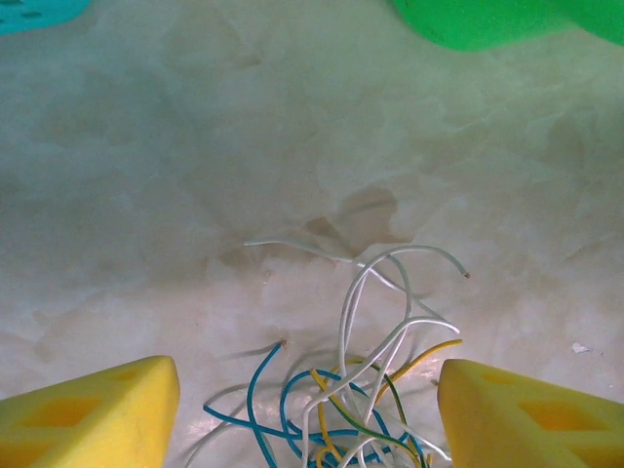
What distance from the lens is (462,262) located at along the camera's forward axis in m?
0.170

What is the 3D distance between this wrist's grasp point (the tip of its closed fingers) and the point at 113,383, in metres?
0.043

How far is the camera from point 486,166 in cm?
16.8

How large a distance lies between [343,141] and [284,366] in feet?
0.311

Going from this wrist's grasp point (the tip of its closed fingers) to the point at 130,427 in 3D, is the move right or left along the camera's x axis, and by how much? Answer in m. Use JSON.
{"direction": "left", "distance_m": 0.034}

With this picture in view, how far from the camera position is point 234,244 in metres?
0.151

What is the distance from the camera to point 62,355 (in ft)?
0.464

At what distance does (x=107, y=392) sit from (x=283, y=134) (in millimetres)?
109

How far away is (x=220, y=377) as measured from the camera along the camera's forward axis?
15.3 cm

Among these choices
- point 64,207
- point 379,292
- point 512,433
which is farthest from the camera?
point 379,292

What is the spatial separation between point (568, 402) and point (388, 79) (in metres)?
0.130

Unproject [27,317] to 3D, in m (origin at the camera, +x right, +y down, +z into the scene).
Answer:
(-0.101, 0.029, 0.138)

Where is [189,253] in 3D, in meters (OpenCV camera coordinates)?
(-0.045, 0.006, 0.148)

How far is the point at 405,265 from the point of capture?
0.539 feet

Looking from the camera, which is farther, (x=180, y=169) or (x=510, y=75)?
(x=510, y=75)

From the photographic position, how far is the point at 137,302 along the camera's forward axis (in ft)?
0.477

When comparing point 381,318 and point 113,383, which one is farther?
point 381,318

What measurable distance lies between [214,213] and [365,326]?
78 mm

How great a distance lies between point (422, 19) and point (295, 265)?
10.6 centimetres

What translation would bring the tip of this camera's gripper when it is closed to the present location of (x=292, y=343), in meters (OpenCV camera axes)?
(-0.006, 0.009, 0.064)

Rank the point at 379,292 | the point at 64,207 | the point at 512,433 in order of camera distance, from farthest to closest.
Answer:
the point at 379,292
the point at 64,207
the point at 512,433

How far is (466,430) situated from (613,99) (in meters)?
0.181

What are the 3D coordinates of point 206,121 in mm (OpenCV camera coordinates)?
(-38, -44, 145)

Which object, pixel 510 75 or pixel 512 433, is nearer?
pixel 512 433

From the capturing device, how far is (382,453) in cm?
16.5

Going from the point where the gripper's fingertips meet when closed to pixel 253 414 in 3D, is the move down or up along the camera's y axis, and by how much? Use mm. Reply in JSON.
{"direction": "down", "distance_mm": 39}

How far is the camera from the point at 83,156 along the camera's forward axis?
13.8cm
